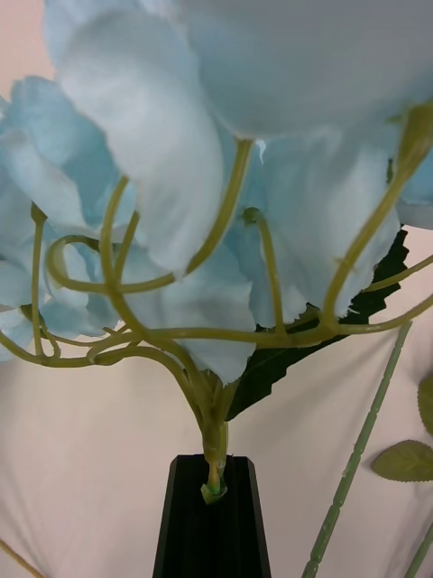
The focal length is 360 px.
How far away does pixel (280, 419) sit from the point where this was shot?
Approximately 261mm
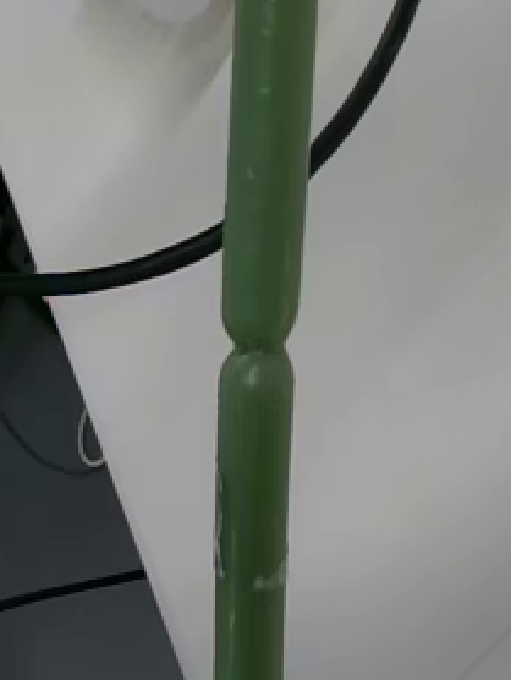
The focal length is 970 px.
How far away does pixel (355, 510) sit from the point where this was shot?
Approximately 410mm
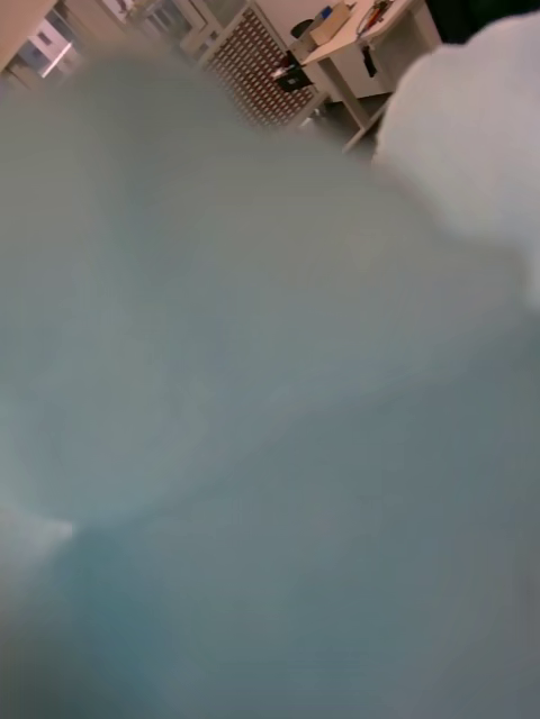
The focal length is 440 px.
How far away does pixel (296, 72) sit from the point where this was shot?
Approximately 3146mm
